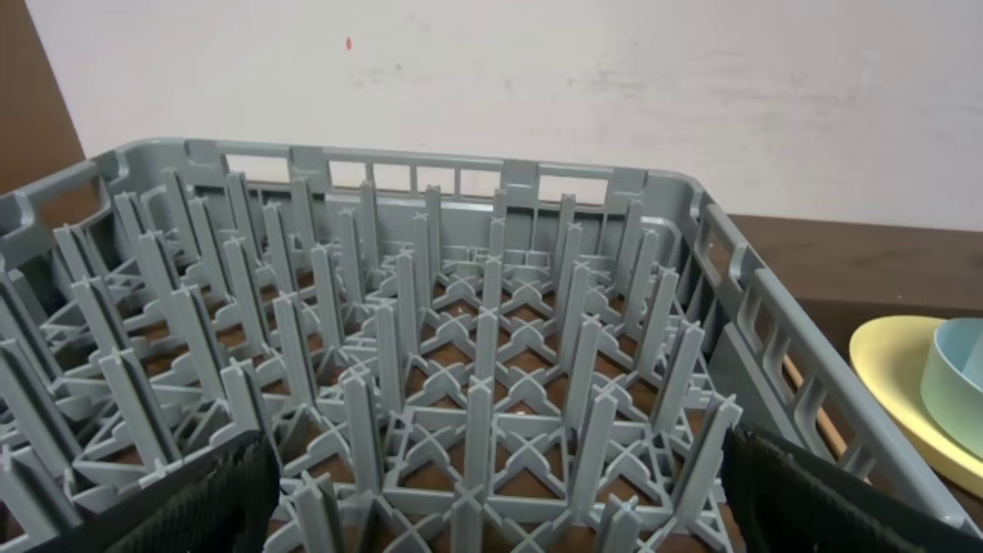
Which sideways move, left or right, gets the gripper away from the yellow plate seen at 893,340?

Left

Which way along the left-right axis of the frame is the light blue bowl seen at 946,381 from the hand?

Right

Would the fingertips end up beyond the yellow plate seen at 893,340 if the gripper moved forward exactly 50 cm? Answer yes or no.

Yes

